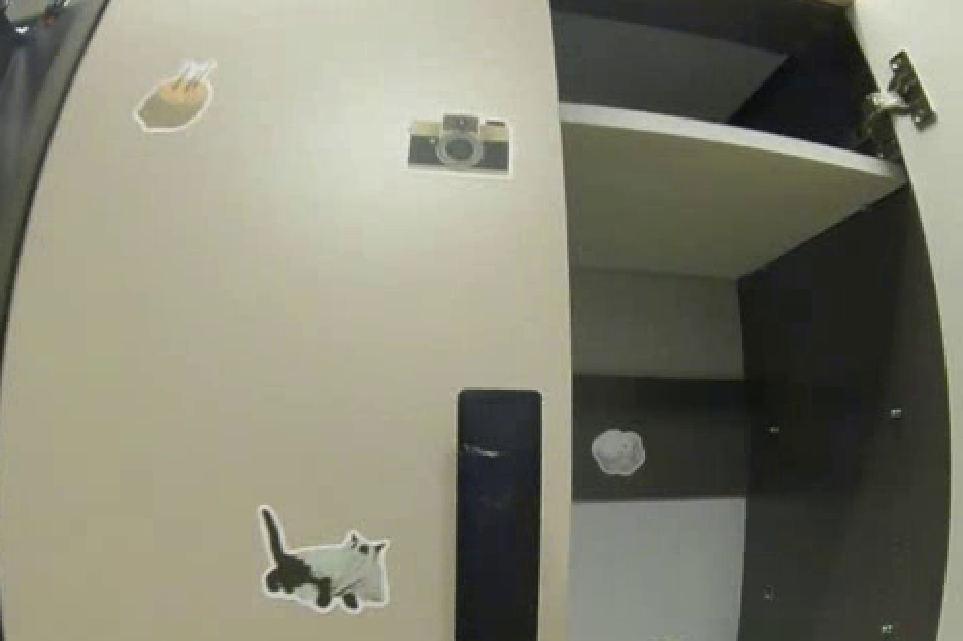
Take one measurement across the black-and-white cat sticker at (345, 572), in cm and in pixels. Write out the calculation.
Physical size ≈ 5.0 cm
Edge pixels: (266, 552), (388, 584)
Apparent size = √((388 - 266)² + (584 - 552)²) = 126 px
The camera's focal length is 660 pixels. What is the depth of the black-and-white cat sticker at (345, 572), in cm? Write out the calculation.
Distance = focal length × physical size / apparent size = 660 × 5.0 / 126 = 26.2 cm
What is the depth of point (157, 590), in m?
0.243
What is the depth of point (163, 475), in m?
0.248
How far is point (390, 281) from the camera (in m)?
0.264
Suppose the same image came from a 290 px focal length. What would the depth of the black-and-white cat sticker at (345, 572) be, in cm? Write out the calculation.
Distance = focal length × physical size / apparent size = 290 × 5.0 / 126 = 11.5 cm
